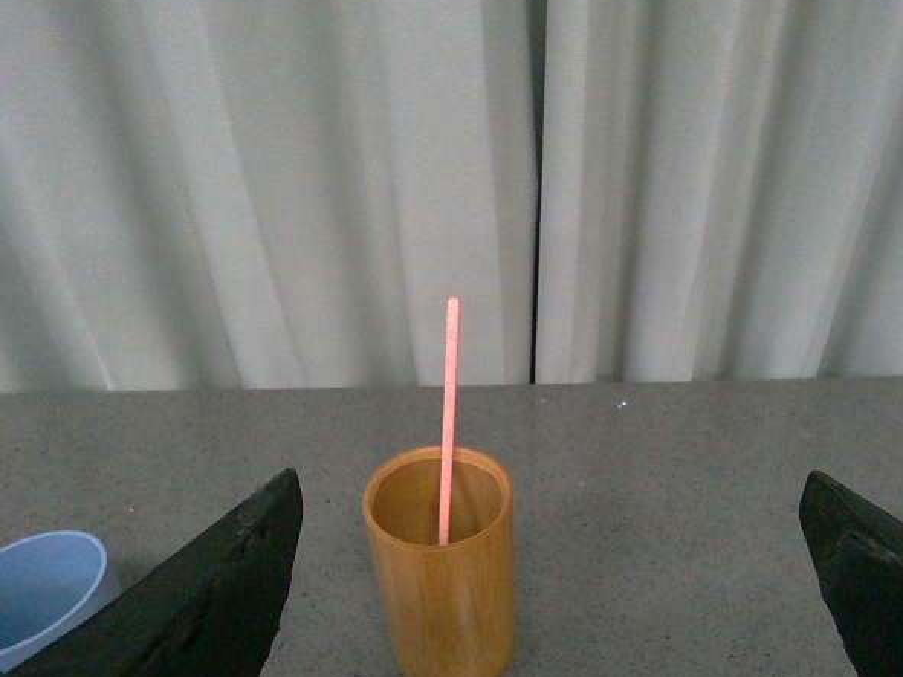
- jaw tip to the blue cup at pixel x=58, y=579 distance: 38.2cm.
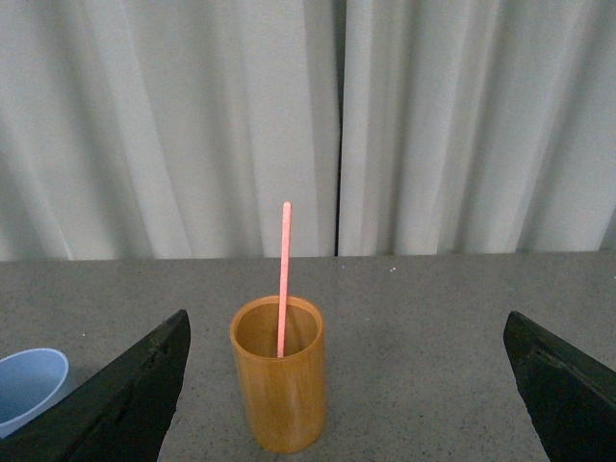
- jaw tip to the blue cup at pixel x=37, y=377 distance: 38.2cm.
